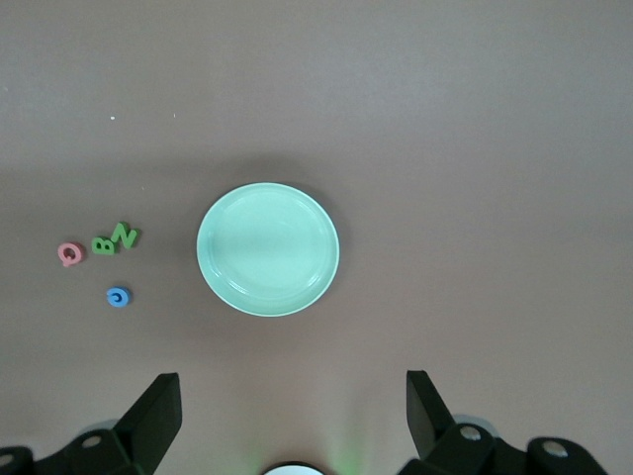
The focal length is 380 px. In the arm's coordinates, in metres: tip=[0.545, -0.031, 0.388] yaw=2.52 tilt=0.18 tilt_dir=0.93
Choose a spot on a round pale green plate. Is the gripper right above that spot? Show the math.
Round pale green plate: pixel (267, 237)
Going straight down, the gripper lands at: (308, 203)
Offset right in the picture ~ -0.060 m
Offset up in the picture ~ -0.053 m
Picture right, in the arm's axes = (cos(yaw), sin(yaw)) = (cos(2.52), sin(2.52)) = (-0.813, 0.582)
Picture up, in the arm's axes = (-sin(yaw), cos(yaw)) = (-0.582, -0.813)
Move = offset right * picture right + offset up * picture up = -0.060 * (-0.813, 0.582) + (-0.053) * (-0.582, -0.813) = (0.080, 0.008) m
New position = tip + move = (0.545, -0.031) + (0.080, 0.008) = (0.625, -0.023) m
Distance to move = sqrt(0.080**2 + 0.008**2) = 0.080 m
Lined up (within 0.02 m)? 0.080 >= 0.02, so no
